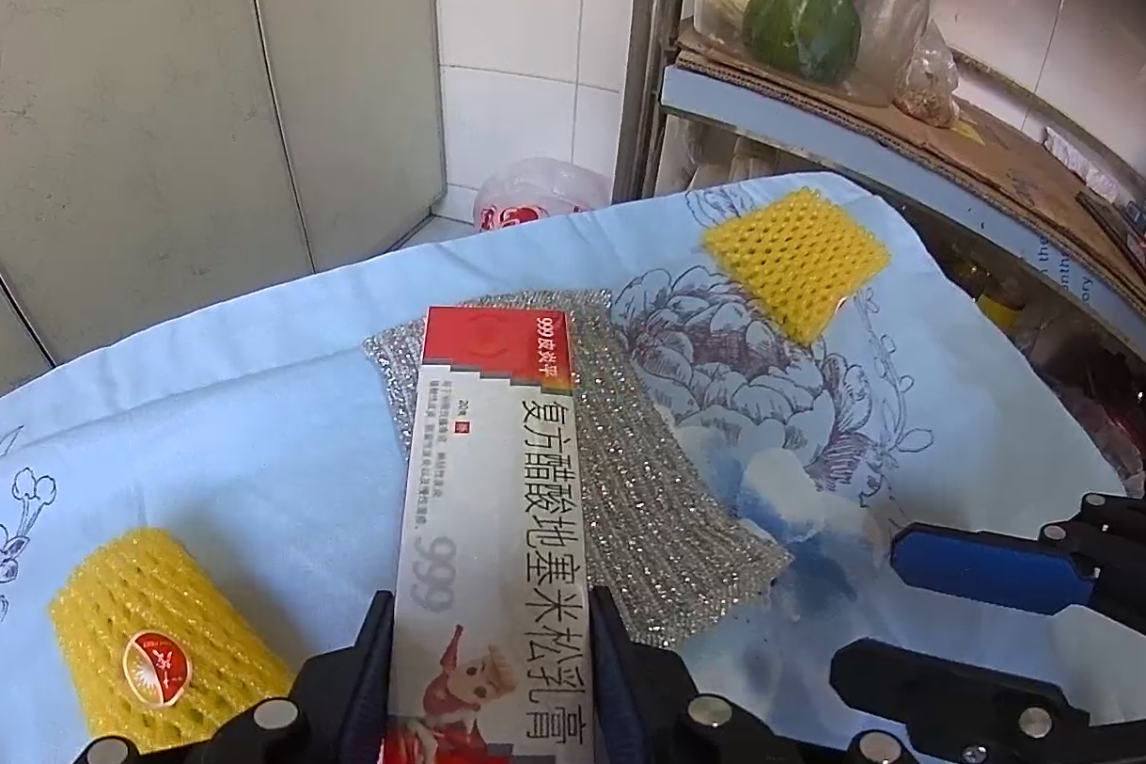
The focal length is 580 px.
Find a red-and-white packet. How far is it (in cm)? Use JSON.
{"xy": [491, 673], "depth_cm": 10.6}
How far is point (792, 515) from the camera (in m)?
0.166
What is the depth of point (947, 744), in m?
0.076
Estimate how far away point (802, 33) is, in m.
0.300
